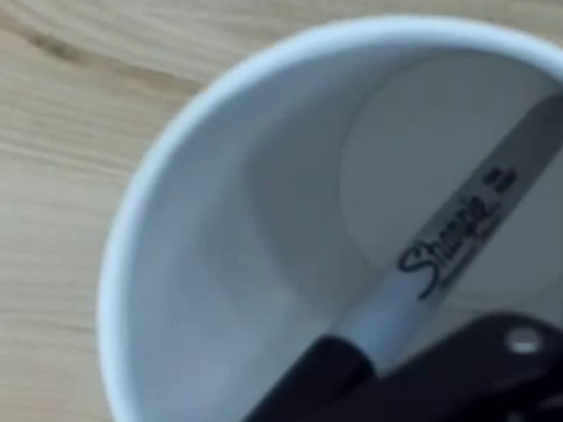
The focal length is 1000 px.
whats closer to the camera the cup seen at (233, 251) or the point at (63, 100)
the cup seen at (233, 251)

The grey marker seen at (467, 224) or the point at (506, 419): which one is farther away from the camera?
the grey marker seen at (467, 224)

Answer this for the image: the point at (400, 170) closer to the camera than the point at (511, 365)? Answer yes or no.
no

